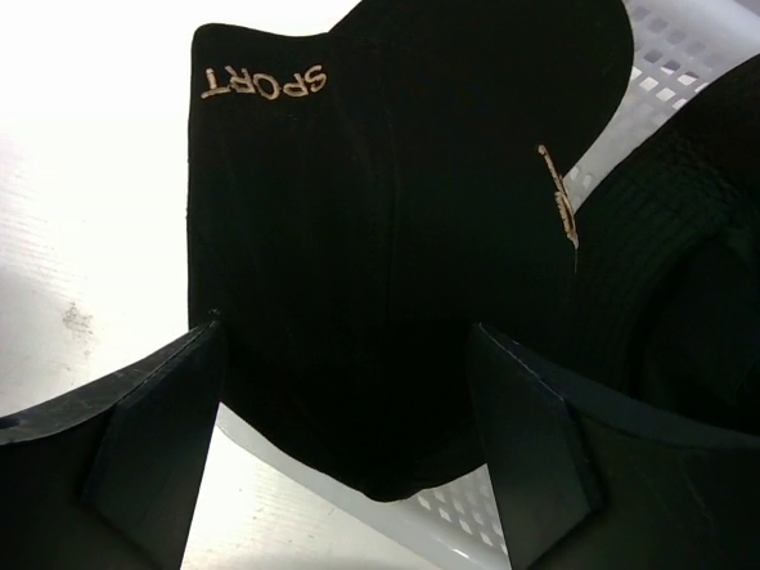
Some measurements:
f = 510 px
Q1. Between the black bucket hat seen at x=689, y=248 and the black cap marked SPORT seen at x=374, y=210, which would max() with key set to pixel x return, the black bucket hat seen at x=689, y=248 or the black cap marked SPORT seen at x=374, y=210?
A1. the black bucket hat

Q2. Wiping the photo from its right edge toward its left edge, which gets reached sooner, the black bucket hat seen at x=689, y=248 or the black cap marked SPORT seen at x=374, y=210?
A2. the black bucket hat

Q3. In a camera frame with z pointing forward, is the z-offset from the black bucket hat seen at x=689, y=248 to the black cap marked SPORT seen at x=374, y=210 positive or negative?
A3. negative

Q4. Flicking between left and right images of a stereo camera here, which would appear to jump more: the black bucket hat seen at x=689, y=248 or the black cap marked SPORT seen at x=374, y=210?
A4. the black cap marked SPORT

